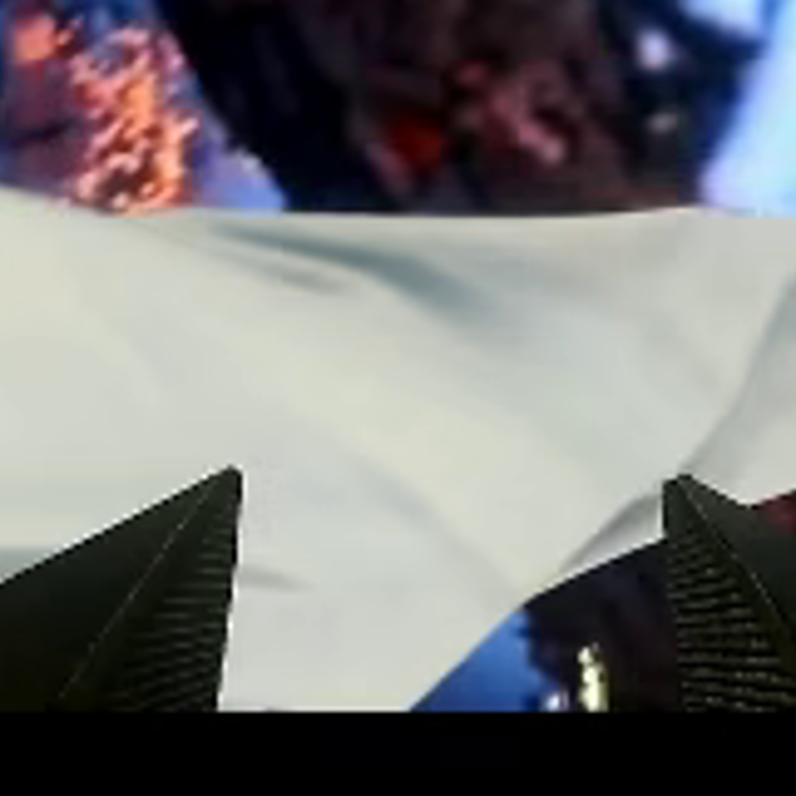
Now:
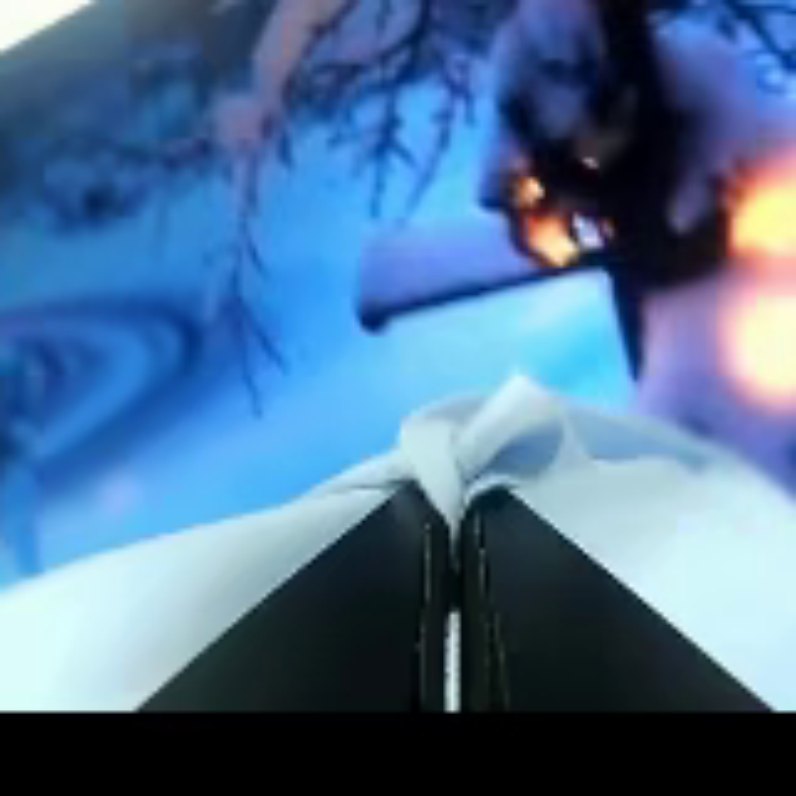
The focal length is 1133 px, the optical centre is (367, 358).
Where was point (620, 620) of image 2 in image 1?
on the gripper
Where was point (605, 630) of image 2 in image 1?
on the gripper
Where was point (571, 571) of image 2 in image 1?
on the gripper
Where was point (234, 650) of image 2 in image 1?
on the gripper
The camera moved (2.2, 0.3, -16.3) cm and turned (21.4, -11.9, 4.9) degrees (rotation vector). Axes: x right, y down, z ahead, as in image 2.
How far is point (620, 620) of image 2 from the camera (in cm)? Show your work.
Same point in image 1: it moves with the camera, so can't triangulate
Depth ≈ 12.1 cm
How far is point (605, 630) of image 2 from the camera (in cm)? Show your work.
Same point in image 1: it moves with the camera, so can't triangulate
Depth ≈ 11.9 cm
